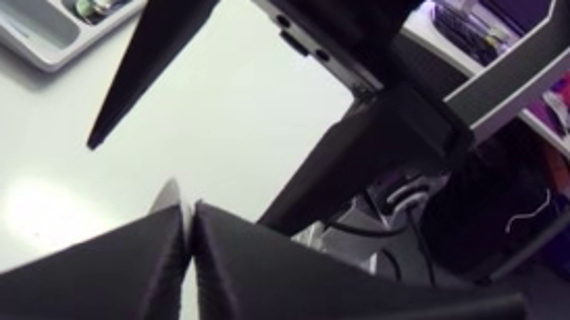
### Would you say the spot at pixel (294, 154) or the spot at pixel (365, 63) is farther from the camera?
Given the spot at pixel (294, 154) and the spot at pixel (365, 63), the farther one from the lens is the spot at pixel (294, 154).

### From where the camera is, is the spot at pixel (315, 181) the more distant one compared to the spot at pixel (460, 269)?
nope

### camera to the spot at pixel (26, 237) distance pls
From the lens, the spot at pixel (26, 237) is about 341 millimetres away.

